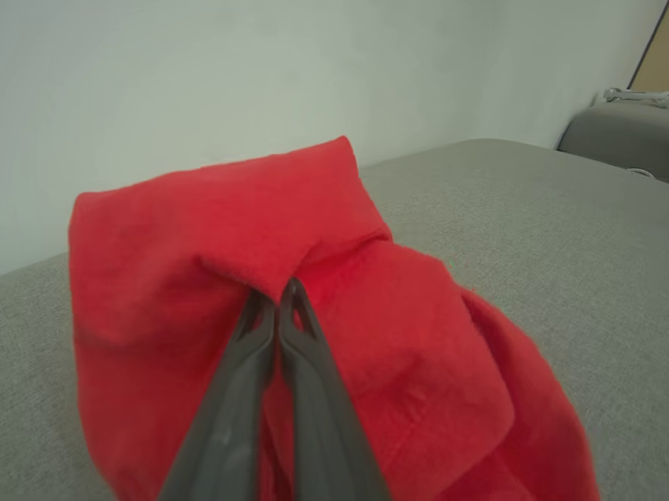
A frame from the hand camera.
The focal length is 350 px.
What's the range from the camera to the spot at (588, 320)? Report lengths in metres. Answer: Roughly 0.257 metres
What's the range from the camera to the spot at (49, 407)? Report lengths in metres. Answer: Roughly 0.129 metres
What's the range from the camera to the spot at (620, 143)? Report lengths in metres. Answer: Roughly 1.394 metres
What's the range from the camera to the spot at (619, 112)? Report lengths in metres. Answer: Roughly 1.374 metres
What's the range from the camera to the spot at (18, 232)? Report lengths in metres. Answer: Roughly 0.278 metres
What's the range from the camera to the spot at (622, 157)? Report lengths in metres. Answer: Roughly 1.399 metres
